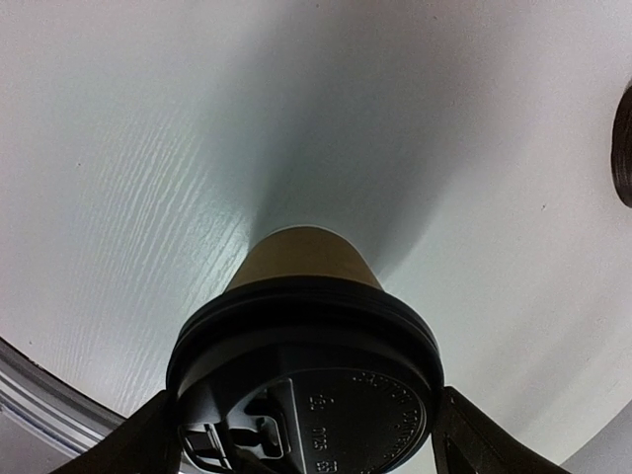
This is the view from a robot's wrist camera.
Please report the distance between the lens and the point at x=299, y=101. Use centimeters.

14.6 cm

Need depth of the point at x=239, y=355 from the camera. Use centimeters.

7.6 cm

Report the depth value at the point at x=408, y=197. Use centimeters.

16.4 cm

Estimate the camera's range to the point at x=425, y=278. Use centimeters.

18.2 cm

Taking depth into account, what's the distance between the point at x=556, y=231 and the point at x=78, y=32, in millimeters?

295 mm

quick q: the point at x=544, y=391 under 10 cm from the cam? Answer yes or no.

no

